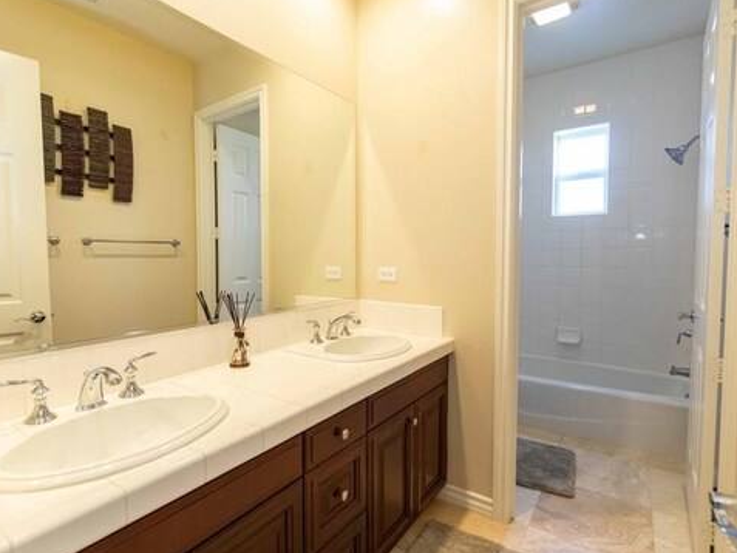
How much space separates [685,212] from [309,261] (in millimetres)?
2781

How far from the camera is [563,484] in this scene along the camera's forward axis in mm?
2229

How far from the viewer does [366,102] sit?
7.42 feet

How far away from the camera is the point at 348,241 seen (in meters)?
2.28

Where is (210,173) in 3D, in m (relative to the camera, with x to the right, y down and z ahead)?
(-0.62, -0.41, 1.56)

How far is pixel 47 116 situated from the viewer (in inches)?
43.5

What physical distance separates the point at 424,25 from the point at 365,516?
2.23 m

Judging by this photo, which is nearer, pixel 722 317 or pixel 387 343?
pixel 722 317

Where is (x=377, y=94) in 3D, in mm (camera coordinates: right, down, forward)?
(47, -1008, 2220)

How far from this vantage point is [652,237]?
10.2 ft

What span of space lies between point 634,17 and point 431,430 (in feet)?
9.45

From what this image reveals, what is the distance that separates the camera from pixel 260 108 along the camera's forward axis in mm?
1764

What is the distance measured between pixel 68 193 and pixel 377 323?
1.53 metres

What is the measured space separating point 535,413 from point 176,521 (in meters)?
2.68

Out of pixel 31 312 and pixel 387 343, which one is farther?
pixel 387 343

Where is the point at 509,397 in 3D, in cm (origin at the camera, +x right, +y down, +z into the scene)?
(65, 56, 190)

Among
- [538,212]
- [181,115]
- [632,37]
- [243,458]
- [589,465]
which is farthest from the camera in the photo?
[538,212]

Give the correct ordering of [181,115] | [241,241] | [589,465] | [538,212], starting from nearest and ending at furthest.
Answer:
[181,115]
[241,241]
[589,465]
[538,212]

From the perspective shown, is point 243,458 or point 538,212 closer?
point 243,458

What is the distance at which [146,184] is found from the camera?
1.35 m

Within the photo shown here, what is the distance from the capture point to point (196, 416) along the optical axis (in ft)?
3.79

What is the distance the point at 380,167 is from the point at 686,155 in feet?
7.70

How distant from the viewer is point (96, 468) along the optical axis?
2.47ft
